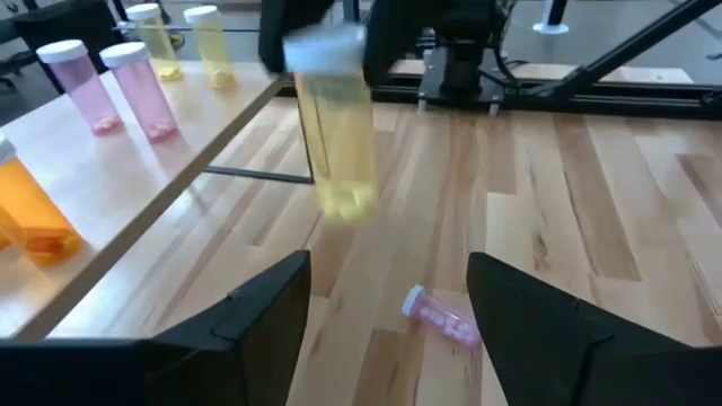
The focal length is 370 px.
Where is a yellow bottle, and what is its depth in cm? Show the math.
Location: (211, 35)
Edges: (199, 50), (226, 40)
Size in the image = √((226 − 199)² + (50 − 40)²) = 29 px
Physical size ≈ 2.5 cm
Distance = focal length × physical size ÷ size in the image = 370 × 2.5 ÷ 29 = 31.9 cm
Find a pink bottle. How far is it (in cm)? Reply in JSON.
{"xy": [63, 55], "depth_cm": 24.2}
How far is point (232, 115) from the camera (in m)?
0.283
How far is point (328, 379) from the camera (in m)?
0.273
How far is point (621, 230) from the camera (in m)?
0.358
